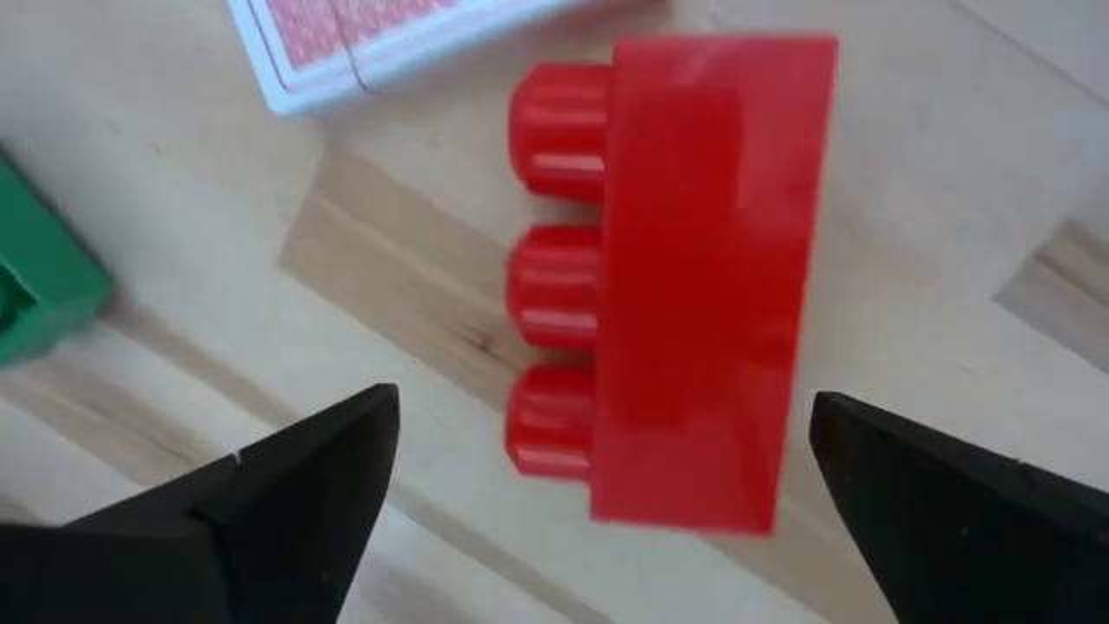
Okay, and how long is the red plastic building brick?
approximately 3.6 inches
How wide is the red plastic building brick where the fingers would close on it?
approximately 2.2 inches
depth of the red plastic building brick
approximately 3.9 inches
